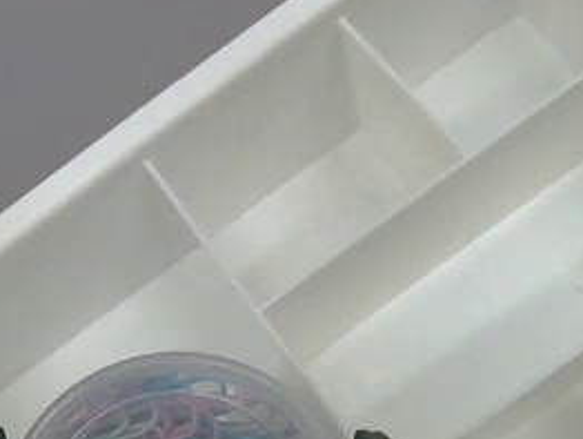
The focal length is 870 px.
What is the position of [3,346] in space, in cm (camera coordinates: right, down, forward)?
(-8.4, 3.7, 24.7)

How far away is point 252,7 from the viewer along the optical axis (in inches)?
15.25

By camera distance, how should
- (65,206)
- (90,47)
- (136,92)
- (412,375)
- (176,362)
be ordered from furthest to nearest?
(136,92) → (90,47) → (412,375) → (65,206) → (176,362)

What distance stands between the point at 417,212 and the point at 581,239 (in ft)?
0.205

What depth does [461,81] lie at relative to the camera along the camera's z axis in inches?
11.15

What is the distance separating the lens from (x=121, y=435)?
5.23 inches

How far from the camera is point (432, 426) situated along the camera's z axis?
24.0 cm

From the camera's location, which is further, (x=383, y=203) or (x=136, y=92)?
(x=136, y=92)

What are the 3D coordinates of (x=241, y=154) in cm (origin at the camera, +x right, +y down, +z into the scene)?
(-1.5, -1.8, 25.4)

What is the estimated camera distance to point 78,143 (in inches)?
15.87

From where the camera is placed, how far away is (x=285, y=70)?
23.9cm

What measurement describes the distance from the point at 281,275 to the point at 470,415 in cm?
7.0

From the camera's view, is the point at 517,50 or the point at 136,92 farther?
the point at 136,92

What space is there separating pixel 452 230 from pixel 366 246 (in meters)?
0.038

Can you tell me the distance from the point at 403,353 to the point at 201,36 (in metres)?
0.192

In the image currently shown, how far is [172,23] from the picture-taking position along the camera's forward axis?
37.1 cm

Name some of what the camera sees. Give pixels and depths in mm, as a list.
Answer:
- white organiser [548, 241]: 258 mm

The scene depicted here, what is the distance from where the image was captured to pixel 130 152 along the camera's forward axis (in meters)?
0.227
